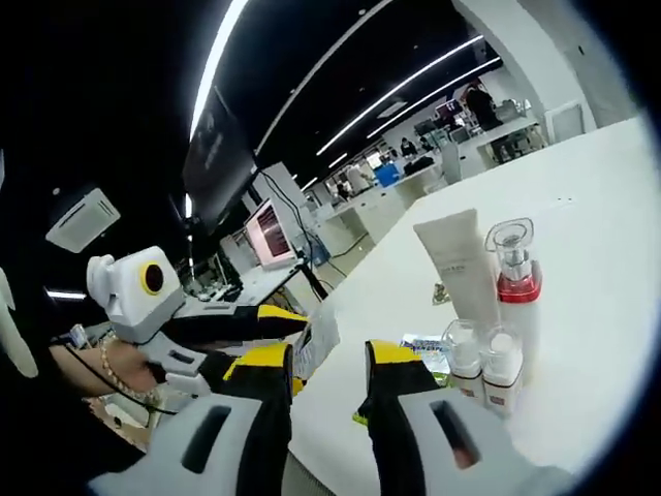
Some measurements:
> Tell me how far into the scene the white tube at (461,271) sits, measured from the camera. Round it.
It's 16 cm away.
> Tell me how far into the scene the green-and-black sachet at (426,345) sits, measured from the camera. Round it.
It's 27 cm away.
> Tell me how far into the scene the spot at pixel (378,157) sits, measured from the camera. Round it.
It's 519 cm away.
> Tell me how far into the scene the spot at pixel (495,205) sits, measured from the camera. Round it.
It's 49 cm away.
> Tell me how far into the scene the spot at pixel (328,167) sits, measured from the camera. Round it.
It's 532 cm away.
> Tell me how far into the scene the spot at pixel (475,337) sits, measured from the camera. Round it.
It's 12 cm away.
